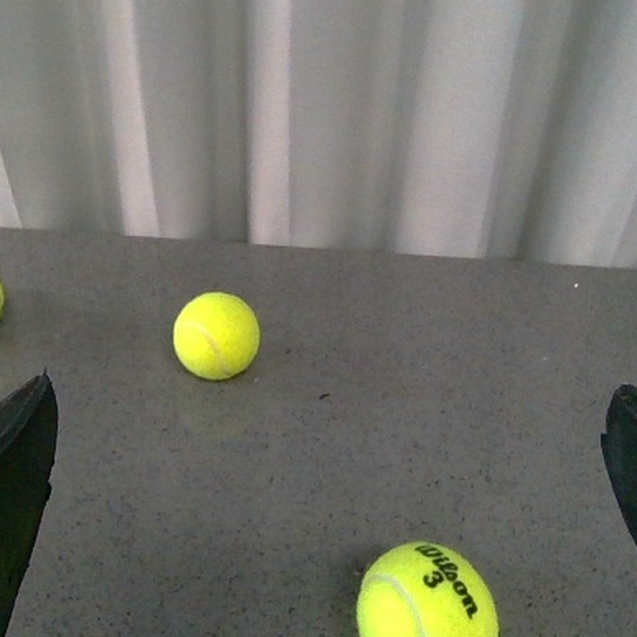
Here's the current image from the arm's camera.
The gripper's vertical error to the yellow ball at (421, 591), expressed in its own frame, is two hundred eighteen millimetres down.
The horizontal offset in the image from the tool tip to the yellow ball at (421, 591) is sixty-four millimetres to the right.
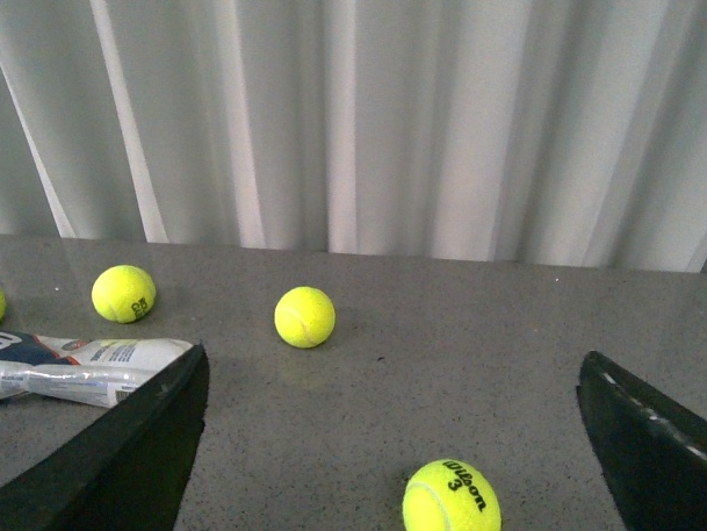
The gripper's vertical error to the yellow ball at (448, 496), expressed in its own frame, is two hundred nineteen millimetres down.
The horizontal offset in the image from the tool tip to the yellow ball at (448, 496) is fifty-eight millimetres to the right.
